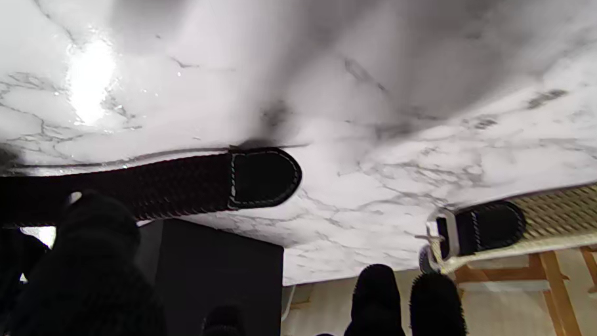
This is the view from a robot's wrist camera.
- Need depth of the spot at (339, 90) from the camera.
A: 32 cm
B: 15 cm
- B
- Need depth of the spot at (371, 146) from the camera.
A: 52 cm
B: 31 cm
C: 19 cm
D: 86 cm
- C
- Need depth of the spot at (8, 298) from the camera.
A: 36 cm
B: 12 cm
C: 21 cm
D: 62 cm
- C
